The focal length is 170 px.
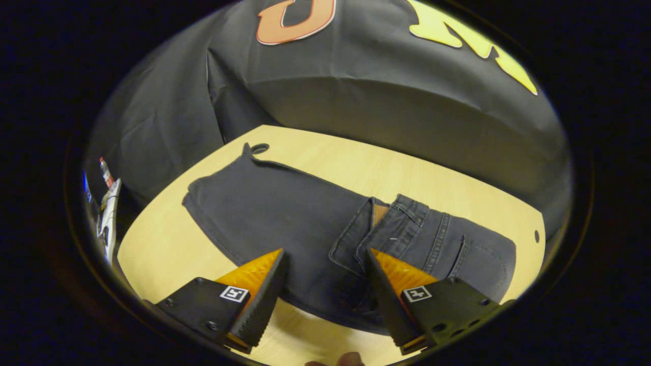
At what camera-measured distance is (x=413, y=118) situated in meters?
0.269

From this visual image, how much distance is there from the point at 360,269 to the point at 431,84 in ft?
1.139

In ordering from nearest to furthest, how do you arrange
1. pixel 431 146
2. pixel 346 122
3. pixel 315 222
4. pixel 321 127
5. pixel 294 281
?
pixel 294 281
pixel 315 222
pixel 431 146
pixel 346 122
pixel 321 127

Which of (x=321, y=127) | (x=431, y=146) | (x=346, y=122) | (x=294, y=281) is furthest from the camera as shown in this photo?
(x=321, y=127)

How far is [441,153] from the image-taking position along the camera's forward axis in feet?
0.959

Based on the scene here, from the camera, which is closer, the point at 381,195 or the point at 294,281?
the point at 294,281

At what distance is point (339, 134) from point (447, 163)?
0.281 meters

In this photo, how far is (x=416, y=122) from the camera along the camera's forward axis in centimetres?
27.1

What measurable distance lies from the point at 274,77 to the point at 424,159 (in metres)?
0.443

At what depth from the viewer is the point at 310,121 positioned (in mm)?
401

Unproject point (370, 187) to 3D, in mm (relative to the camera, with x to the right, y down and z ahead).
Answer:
(72, 1, 263)

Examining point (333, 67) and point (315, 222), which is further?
point (333, 67)

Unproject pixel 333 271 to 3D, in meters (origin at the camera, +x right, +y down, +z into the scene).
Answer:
(0.008, 0.098, 0.146)

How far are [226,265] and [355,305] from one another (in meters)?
0.156

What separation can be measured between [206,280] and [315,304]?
0.346 feet

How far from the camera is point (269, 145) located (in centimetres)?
37.7

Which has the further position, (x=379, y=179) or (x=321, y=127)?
(x=321, y=127)

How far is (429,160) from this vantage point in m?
0.322

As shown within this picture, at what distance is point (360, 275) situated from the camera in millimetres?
138

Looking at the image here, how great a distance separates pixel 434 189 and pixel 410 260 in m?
0.186

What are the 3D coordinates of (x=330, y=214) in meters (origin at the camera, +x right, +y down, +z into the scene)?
(0.005, 0.039, 0.206)

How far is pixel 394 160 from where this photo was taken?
1.069 feet

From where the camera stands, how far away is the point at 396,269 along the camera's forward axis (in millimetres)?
100
